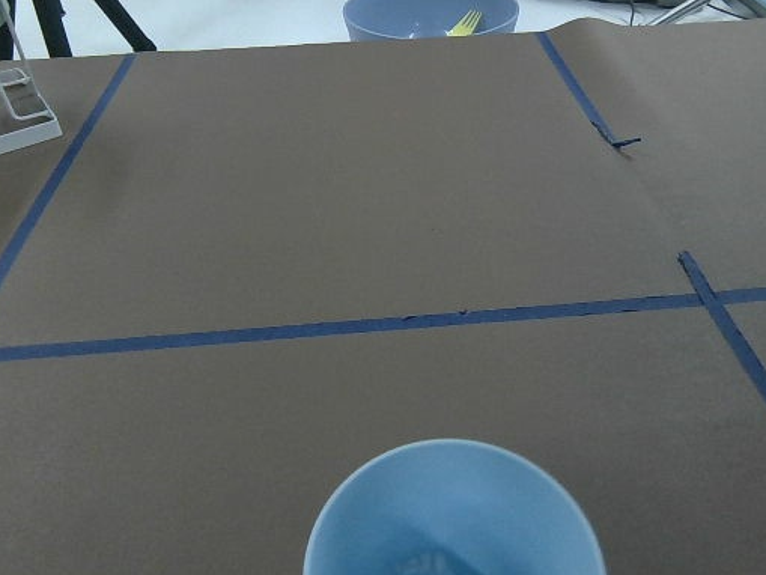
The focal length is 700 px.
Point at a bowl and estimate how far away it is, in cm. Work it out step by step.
Pixel: (414, 9)
Edge pixels: (343, 12), (516, 5)
Span in pixels = √((516 - 343)² + (12 - 5)²) = 173 px
Real span ≈ 19.4 cm
Depth = focal length × real span / span in pixels = 700 × 19.4 / 173 = 78.5 cm
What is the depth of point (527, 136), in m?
0.530
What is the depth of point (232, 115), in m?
0.570
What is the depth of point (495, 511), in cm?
23.5
